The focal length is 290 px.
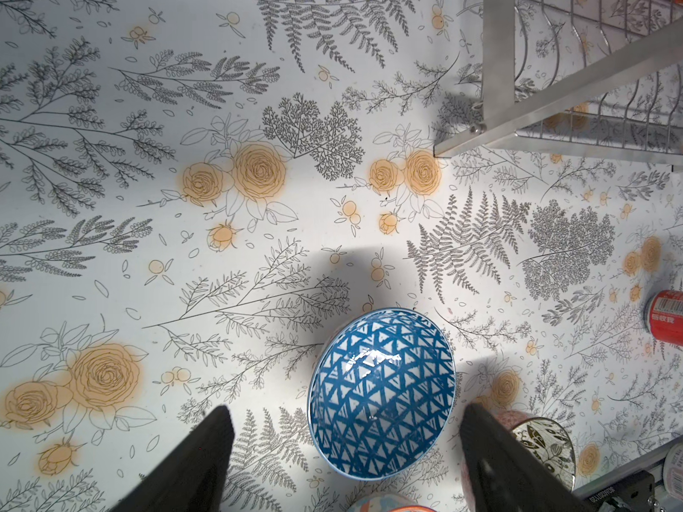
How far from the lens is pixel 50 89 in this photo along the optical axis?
0.598 ft

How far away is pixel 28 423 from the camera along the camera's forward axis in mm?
189

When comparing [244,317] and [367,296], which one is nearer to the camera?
[244,317]

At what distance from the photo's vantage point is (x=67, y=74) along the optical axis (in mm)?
184

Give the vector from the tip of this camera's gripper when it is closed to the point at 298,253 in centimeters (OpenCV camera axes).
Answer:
(-3.6, -5.2, 14.2)

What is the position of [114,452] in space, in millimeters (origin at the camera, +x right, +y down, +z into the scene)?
(-161, 130, 205)

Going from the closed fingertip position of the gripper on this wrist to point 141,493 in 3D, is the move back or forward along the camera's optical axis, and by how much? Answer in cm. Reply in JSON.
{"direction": "back", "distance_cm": 3.3}

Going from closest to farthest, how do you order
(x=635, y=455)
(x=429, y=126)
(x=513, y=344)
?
(x=429, y=126) → (x=513, y=344) → (x=635, y=455)

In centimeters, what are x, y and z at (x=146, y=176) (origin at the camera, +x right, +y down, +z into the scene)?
(-13.6, -5.2, 20.1)

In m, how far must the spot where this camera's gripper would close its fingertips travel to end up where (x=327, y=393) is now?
0.15

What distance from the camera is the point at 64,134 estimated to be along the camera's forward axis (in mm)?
186

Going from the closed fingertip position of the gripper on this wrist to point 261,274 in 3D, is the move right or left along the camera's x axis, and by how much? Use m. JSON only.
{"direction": "left", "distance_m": 0.064}

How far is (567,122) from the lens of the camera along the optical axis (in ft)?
1.05

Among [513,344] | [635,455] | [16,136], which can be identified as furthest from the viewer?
[635,455]

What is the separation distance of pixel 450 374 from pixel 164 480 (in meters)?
0.20

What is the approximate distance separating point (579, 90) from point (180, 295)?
0.903ft

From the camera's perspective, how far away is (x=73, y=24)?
18.4cm

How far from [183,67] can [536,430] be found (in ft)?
1.42

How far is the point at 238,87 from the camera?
0.22 meters

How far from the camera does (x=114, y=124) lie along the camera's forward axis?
19.4 cm

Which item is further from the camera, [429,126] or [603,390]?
[603,390]

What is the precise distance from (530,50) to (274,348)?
37.8 cm

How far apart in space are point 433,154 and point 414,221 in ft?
0.20

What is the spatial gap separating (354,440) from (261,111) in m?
0.25

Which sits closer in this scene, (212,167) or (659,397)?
(212,167)

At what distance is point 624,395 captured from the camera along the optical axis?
0.38m

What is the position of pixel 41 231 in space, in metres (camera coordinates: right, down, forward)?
(-0.192, -0.015, 0.185)
